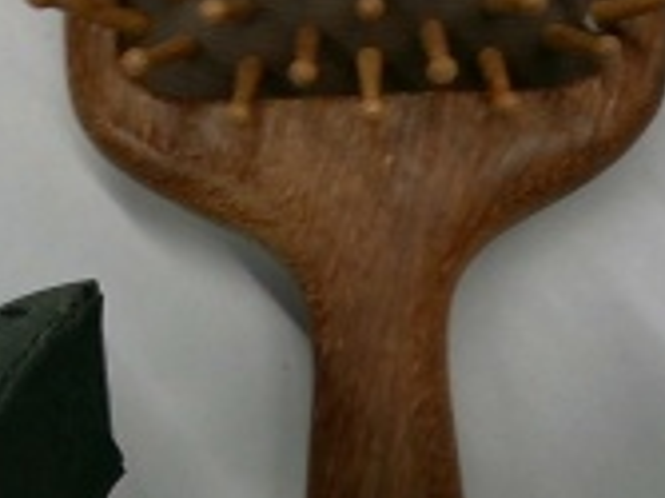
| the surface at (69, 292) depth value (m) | 0.09 |
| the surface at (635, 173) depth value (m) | 0.13 |
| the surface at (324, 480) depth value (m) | 0.10 |
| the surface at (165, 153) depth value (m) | 0.11 |
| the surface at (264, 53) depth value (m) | 0.11 |
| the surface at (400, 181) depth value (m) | 0.11 |
